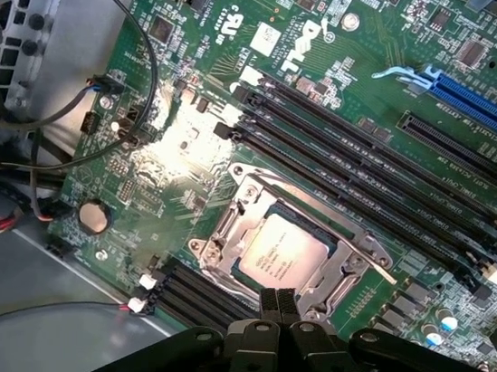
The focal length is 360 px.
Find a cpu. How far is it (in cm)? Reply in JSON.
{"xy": [281, 250], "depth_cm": 19.6}
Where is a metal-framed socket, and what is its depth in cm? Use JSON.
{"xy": [232, 206], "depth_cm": 19.9}
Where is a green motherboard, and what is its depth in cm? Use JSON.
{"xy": [340, 69], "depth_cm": 17.3}
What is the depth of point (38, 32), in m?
0.22
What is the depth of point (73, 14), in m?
0.21
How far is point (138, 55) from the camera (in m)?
0.20
